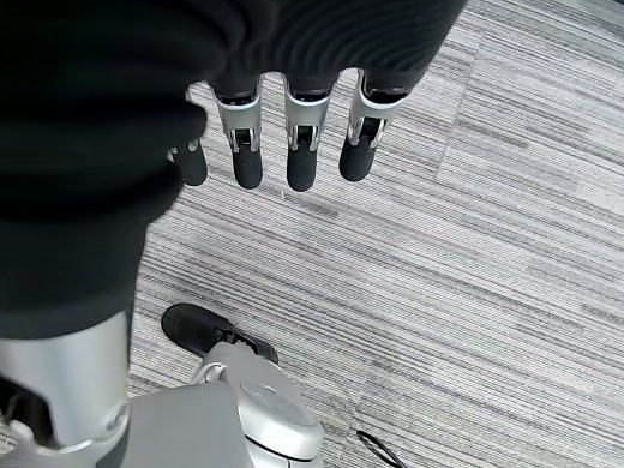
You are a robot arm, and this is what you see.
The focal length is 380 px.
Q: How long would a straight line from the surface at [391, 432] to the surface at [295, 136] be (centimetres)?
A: ~52.0 centimetres
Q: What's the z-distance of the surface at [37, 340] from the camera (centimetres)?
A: ~5.6 centimetres
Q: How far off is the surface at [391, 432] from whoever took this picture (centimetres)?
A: ~54.9 centimetres
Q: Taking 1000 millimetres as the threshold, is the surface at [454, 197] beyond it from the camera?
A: nope
